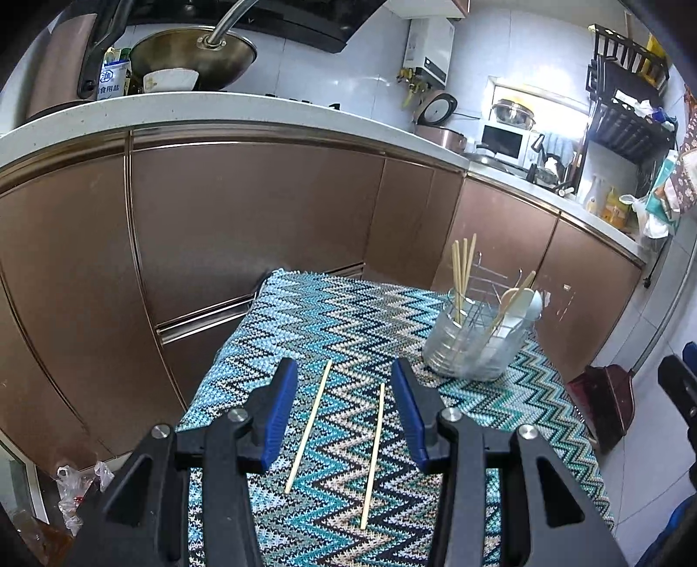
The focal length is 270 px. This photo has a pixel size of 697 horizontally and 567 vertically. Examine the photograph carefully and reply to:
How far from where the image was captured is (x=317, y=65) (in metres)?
0.83

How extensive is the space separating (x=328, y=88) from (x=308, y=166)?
820 millimetres

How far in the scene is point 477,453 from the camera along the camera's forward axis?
59 millimetres

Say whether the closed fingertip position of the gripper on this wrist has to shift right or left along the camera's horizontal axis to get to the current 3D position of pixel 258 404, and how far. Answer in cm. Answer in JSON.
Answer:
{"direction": "left", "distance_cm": 3.0}

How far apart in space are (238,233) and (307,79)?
89.5 centimetres

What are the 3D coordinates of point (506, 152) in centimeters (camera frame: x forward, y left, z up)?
(121.0, -95.5, 83.2)

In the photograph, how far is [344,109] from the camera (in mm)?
1063

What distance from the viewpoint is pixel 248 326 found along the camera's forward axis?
394mm

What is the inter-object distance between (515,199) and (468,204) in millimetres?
220

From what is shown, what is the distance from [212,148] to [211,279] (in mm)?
228

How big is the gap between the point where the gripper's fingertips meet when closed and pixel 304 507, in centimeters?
17.8

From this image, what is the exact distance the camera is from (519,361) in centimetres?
41.2

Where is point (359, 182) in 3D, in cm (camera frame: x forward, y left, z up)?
(59.0, -3.4, 26.2)

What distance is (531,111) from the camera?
1.03 m

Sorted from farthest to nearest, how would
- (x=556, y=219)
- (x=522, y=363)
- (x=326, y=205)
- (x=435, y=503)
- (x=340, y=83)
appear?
(x=340, y=83)
(x=556, y=219)
(x=326, y=205)
(x=522, y=363)
(x=435, y=503)

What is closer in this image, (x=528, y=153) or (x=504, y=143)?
(x=528, y=153)

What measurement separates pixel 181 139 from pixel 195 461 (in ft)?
1.29

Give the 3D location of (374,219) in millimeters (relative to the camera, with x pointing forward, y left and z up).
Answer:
(703, -81, 201)

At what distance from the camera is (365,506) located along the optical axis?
0.645 ft

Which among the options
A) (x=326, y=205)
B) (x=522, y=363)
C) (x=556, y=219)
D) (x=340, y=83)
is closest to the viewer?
(x=522, y=363)

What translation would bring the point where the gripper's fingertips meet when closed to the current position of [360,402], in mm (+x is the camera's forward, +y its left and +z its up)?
(179, -19, -99)

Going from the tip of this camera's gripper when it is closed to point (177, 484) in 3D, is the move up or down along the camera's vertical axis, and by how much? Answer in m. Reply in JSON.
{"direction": "down", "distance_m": 0.022}

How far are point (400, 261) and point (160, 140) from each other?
82.4 centimetres

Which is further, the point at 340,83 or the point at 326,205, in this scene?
the point at 340,83

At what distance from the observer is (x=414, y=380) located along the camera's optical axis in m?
0.10

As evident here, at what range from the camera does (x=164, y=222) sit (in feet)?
1.07

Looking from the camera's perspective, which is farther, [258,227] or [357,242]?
[357,242]
